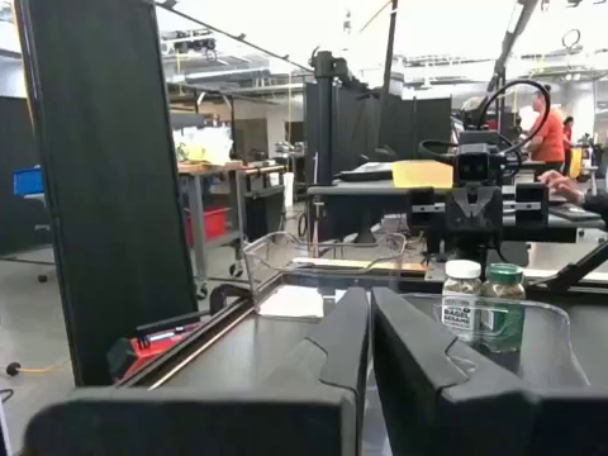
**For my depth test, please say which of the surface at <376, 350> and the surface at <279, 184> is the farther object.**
the surface at <279, 184>

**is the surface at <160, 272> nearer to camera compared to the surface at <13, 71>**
yes

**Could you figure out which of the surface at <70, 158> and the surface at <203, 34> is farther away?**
the surface at <203, 34>

